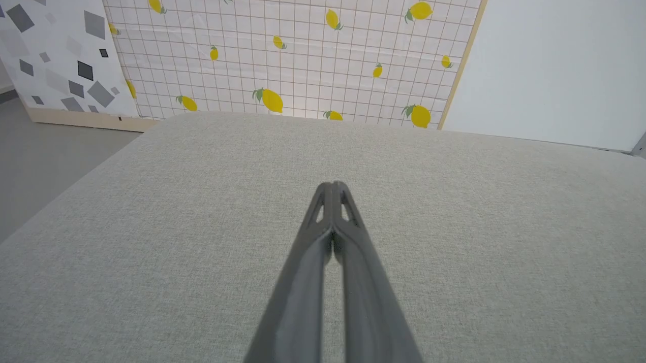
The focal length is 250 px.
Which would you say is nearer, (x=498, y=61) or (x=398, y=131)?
(x=398, y=131)

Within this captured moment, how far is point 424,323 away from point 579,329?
131mm

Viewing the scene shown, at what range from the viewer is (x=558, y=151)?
45.8cm

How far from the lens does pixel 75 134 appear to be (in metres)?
1.035

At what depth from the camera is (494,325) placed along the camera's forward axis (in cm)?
19.2

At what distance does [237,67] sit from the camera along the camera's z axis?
0.890 metres

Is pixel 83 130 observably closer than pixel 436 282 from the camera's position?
No

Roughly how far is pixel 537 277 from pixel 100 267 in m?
0.389

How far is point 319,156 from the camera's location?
1.148 ft

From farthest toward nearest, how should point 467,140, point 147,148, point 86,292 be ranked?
1. point 467,140
2. point 147,148
3. point 86,292

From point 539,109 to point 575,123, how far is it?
0.225 meters

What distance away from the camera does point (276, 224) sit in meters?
0.253

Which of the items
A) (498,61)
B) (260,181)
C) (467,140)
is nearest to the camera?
(260,181)

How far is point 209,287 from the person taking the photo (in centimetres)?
20.3

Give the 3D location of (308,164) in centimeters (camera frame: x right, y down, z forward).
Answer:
(-1.9, -2.4, 33.4)

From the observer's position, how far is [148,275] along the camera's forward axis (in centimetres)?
20.7

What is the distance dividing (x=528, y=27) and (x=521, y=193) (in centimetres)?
99.0

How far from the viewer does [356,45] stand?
32.76 inches

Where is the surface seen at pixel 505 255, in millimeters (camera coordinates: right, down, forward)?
(176, 72, 237)

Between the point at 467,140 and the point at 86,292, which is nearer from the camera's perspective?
the point at 86,292

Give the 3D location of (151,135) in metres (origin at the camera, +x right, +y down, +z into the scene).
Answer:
(-0.281, -0.075, 0.398)

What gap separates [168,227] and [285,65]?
0.788m

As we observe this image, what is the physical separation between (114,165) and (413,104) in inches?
36.63
